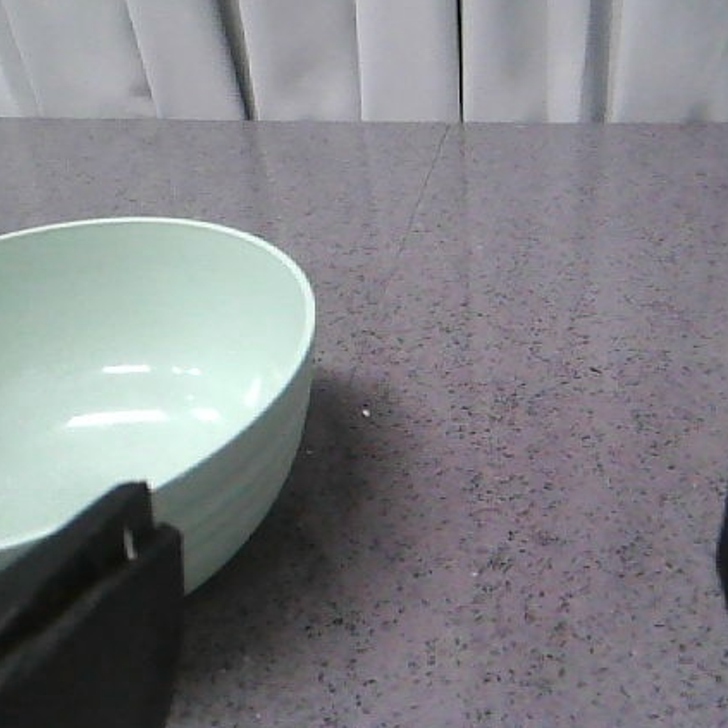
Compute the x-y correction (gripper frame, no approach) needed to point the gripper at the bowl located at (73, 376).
Go 16.7 centimeters left and 9.7 centimeters down.
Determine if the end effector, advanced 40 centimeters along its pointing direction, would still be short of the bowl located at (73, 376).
No.
